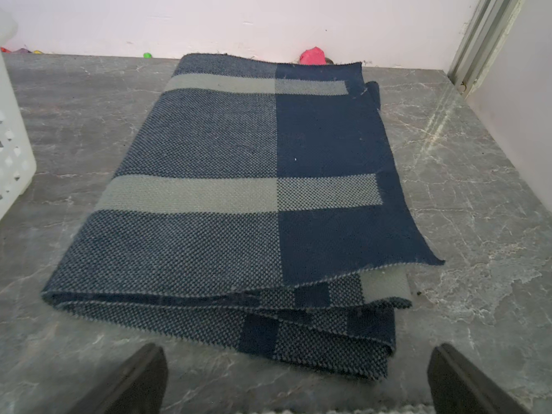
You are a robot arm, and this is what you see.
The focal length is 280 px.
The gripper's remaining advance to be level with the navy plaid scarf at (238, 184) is 5.3 inches.
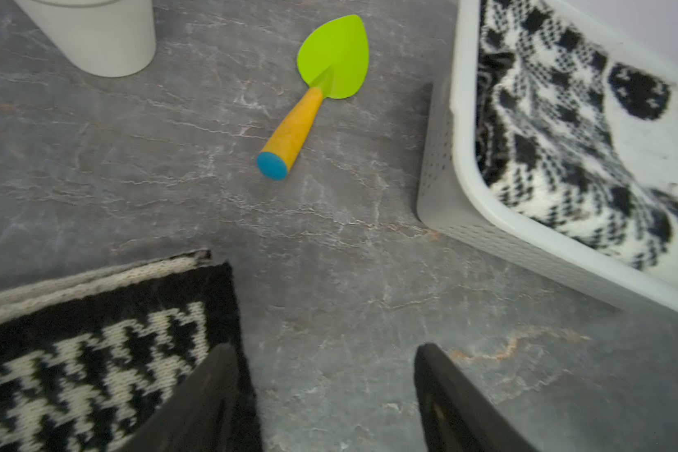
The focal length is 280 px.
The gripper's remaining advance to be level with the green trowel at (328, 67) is 9.9 inches.
